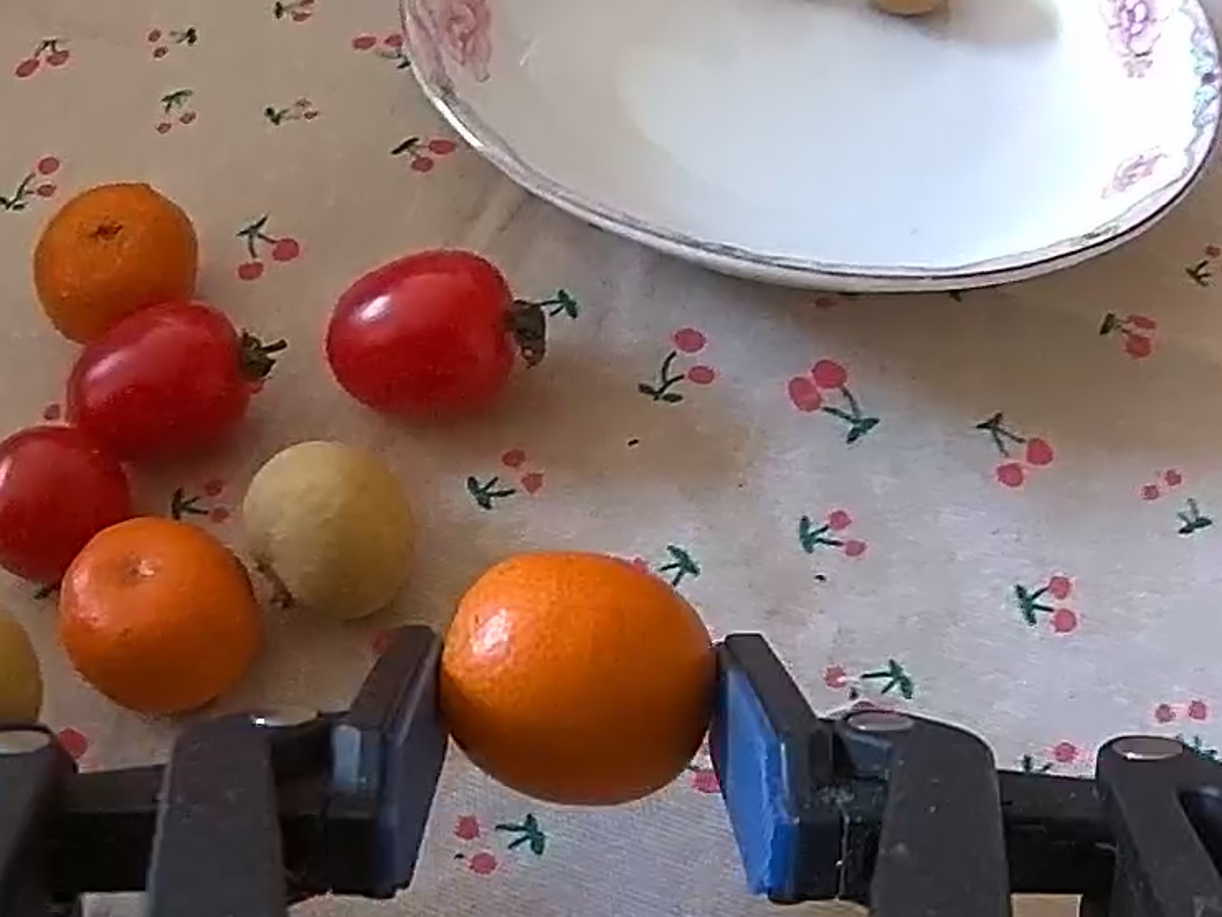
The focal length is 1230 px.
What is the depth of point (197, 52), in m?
0.300
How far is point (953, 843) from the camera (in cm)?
7.6
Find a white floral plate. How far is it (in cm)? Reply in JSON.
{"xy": [740, 124], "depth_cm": 27.2}
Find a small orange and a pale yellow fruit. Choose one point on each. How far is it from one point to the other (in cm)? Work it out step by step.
Small orange: pixel (152, 602), depth ~ 18.5 cm
Pale yellow fruit: pixel (327, 521), depth ~ 19.5 cm
Difference across the image ~ 3.0 cm
Depth difference = 19.5 - 18.5 = 1.0 cm
Distance = sqrt(difference across the image**2 + depth difference**2) = sqrt(3.0**2 + 1.0**2) = 3.2 cm
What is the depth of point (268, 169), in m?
0.274
